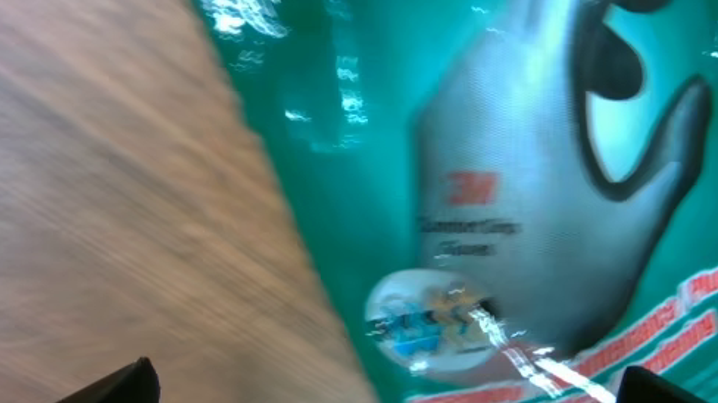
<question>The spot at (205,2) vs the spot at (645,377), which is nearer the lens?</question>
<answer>The spot at (645,377).</answer>
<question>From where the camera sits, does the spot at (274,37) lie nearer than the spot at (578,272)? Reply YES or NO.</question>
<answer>YES.</answer>
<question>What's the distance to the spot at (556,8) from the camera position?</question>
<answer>12.2 cm.</answer>
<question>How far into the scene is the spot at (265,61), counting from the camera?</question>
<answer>11.7 cm.</answer>
